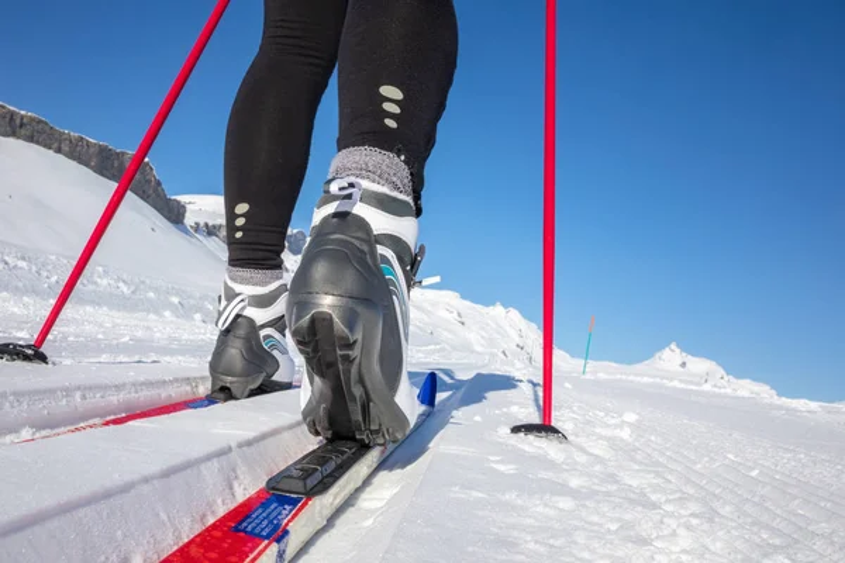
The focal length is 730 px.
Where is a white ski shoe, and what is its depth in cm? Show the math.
Position in the image: (251, 339)
Endpoints: (244, 397), (257, 286)
Span in the image = √((257 − 244)² + (397 − 286)²) = 112 px
Actual span ≈ 15.6 cm
Depth = focal length × actual span ÷ span in the image = 730 × 15.6 ÷ 112 = 101.7 cm
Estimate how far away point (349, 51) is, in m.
0.781
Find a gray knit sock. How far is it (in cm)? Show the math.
Position in the image: (373, 168)
Endpoints: (335, 156), (410, 179)
Span in the image = √((410 − 335)² + (179 − 156)²) = 78 px
Actual span ≈ 8.1 cm
Depth = focal length × actual span ÷ span in the image = 730 × 8.1 ÷ 78 = 75.8 cm
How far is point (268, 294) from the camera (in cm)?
104.3
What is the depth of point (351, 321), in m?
0.674
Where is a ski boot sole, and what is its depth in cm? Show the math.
Position in the image: (345, 370)
Endpoints: (321, 296), (369, 445)
Span in the image = √((369 − 321)² + (445 − 296)²) = 157 px
Actual span ≈ 14.9 cm
Depth = focal length × actual span ÷ span in the image = 730 × 14.9 ÷ 157 = 69.3 cm
